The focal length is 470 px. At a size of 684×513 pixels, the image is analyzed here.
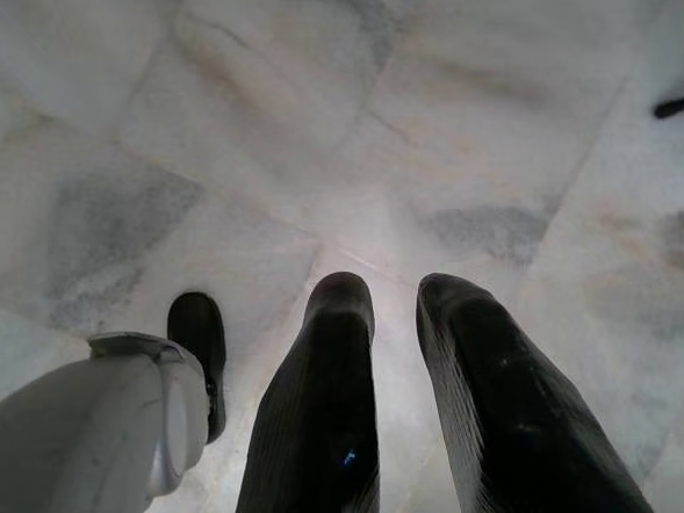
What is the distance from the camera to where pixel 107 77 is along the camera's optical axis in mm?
597

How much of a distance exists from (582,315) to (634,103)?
0.329 meters

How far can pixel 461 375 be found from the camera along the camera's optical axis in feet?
0.220

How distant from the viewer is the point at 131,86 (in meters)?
0.604

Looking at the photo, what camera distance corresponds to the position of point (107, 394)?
213 millimetres

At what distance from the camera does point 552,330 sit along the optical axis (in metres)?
0.674

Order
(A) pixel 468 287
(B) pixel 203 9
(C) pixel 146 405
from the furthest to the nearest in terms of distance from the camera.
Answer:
(B) pixel 203 9, (C) pixel 146 405, (A) pixel 468 287

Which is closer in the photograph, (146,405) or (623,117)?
(146,405)

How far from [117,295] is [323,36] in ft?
1.451

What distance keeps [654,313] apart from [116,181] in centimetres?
79.1

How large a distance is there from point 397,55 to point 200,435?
543 mm

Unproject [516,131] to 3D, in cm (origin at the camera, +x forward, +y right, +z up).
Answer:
(67.2, 25.1, 18.0)

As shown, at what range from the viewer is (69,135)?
0.606m

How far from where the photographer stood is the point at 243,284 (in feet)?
2.074

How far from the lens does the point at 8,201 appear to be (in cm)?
60.0

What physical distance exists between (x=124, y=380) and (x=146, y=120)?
1.564 ft

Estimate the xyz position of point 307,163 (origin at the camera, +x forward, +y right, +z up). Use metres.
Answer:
(0.640, -0.048, 0.128)

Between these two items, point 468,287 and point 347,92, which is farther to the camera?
point 347,92

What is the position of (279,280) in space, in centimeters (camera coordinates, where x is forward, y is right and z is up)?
(63.7, -8.5, -3.2)

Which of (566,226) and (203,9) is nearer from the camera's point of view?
(203,9)

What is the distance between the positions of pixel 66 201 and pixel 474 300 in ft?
2.157

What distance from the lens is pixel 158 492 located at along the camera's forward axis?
0.958 feet

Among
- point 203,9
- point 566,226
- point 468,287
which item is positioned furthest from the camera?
point 566,226
